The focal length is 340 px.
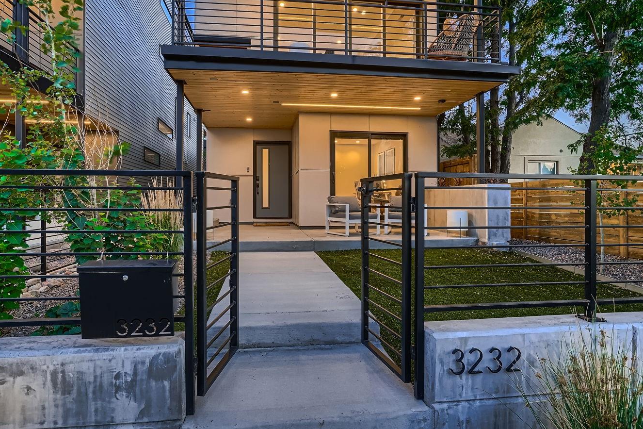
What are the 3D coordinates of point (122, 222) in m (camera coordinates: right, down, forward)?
(-1.44, 0.06, 2.39)

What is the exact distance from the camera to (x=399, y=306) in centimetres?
294

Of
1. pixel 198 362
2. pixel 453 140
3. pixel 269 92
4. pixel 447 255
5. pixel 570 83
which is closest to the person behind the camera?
pixel 198 362

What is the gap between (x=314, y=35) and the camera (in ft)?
18.3

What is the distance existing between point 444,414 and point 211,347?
58.2 inches

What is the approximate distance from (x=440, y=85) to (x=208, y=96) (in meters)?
4.28

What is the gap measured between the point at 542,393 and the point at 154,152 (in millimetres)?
12020

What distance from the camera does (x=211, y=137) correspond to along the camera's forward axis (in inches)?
336

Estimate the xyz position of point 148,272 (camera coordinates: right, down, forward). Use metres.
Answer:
(-0.82, 0.27, 1.56)

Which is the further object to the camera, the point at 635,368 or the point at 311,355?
the point at 311,355

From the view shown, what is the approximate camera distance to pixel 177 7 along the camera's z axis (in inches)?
208

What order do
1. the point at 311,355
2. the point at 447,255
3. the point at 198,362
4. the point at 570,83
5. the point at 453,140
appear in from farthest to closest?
1. the point at 453,140
2. the point at 570,83
3. the point at 447,255
4. the point at 311,355
5. the point at 198,362

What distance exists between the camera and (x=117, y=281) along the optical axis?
155 centimetres

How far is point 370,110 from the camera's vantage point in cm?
740

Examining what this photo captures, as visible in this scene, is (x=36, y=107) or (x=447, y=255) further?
(x=447, y=255)

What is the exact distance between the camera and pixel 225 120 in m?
8.01

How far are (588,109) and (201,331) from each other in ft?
45.6

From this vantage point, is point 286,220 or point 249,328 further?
point 286,220

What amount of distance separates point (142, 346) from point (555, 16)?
10696 millimetres

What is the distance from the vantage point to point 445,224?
275 inches

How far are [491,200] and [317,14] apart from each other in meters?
5.45

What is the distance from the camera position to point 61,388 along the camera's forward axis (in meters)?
1.50

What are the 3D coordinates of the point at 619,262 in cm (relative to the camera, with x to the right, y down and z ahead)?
(169, 27, 203)
